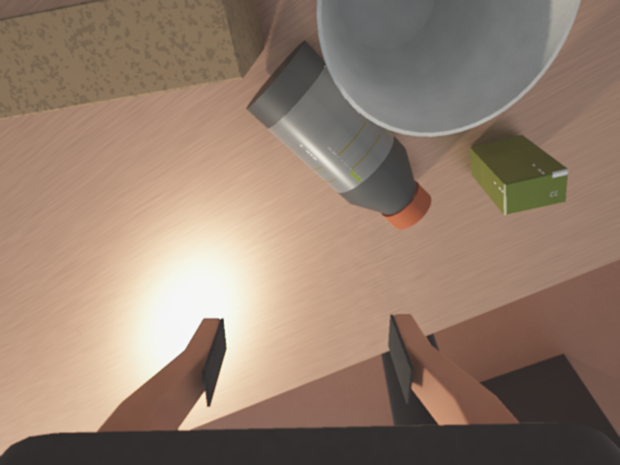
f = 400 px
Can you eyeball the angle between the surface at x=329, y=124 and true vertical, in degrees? 74°
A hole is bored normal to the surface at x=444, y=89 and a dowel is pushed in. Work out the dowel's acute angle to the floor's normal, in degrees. 86°
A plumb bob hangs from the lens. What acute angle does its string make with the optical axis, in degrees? 32°
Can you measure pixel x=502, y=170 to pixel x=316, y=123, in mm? 109 mm
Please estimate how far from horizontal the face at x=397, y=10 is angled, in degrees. 0°
